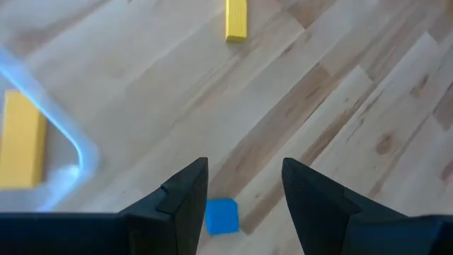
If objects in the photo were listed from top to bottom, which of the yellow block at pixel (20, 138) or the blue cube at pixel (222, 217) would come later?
The blue cube.
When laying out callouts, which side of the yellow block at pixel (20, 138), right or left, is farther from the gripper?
Left.
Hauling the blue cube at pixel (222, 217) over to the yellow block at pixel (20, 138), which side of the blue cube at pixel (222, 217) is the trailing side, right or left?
Right.
